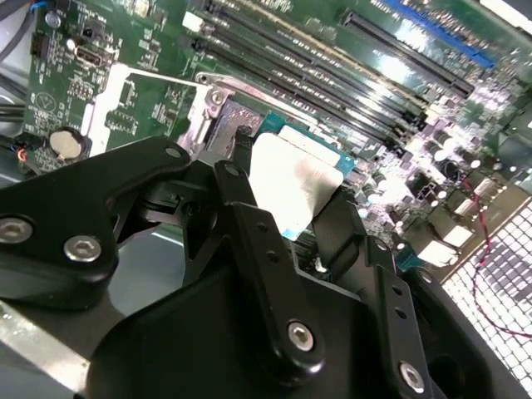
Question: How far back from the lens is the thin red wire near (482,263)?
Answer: 8.5in

